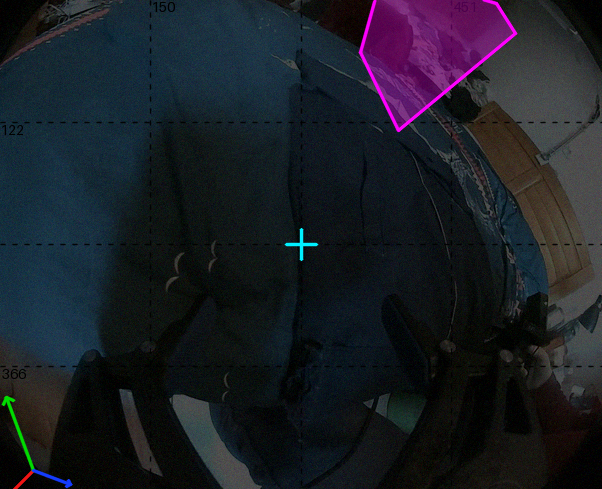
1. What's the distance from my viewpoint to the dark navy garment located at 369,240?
~17.0cm.
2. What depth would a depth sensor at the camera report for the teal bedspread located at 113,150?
~8.7cm.
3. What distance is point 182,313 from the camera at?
~9.3cm.
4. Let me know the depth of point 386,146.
~28.0cm.
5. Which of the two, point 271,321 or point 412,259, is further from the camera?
Point 412,259.
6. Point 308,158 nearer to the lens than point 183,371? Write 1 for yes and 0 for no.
0
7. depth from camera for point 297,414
~9.5cm.
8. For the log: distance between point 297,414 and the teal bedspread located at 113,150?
~16.9cm.
